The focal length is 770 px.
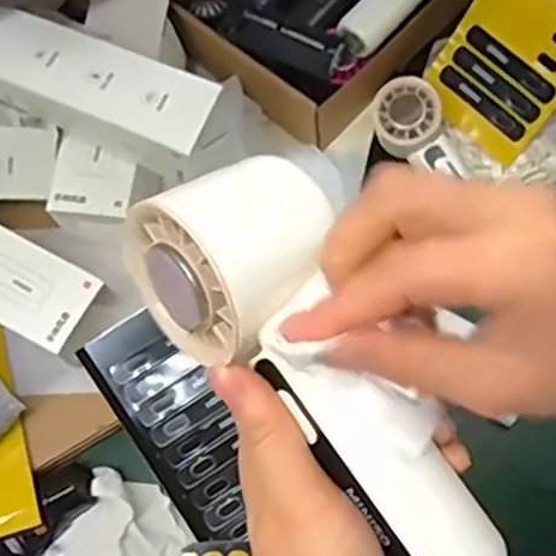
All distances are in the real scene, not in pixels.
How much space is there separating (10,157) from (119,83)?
114 mm

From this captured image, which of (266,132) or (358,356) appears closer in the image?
(358,356)

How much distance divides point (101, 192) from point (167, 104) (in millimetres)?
93

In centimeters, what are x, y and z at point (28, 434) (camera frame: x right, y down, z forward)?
(-19.5, 12.3, 60.9)

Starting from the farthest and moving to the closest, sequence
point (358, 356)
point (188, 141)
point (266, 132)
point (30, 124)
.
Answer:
point (266, 132)
point (30, 124)
point (188, 141)
point (358, 356)

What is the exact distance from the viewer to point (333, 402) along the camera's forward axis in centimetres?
23.2

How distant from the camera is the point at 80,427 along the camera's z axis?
2.043ft

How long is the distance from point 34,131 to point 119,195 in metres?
0.081

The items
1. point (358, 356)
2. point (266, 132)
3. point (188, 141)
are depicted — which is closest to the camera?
point (358, 356)

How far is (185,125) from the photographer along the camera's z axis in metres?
0.556

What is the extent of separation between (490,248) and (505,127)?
0.490 metres

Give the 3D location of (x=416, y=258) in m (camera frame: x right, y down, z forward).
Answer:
(0.038, -0.005, 0.212)

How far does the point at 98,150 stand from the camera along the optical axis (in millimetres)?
614

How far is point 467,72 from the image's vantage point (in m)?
0.666

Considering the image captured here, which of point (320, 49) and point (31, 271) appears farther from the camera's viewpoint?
point (320, 49)

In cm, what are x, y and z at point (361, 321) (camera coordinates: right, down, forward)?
(2.4, 1.2, 21.7)

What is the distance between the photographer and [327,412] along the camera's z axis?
23.4cm

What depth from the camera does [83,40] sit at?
1.873ft

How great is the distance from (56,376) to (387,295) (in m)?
0.473

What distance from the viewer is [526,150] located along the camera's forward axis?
66.3 centimetres

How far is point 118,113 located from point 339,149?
22.0 centimetres

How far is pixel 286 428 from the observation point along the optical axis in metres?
0.241

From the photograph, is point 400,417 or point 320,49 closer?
point 400,417
